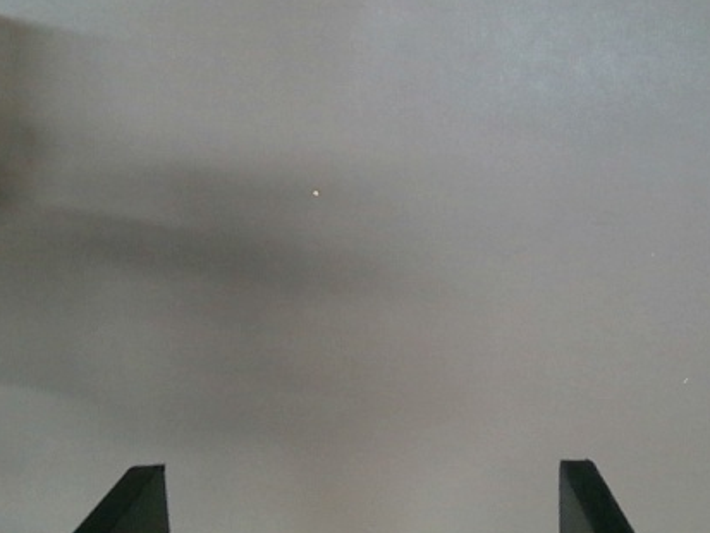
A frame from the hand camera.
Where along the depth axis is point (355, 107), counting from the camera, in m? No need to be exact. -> about 0.58m
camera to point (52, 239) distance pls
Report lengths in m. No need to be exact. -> about 0.65m
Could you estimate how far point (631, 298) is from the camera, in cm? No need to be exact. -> about 60cm
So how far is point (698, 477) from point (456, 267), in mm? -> about 321mm
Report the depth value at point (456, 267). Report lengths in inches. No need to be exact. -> about 24in
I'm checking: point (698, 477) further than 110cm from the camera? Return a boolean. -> false
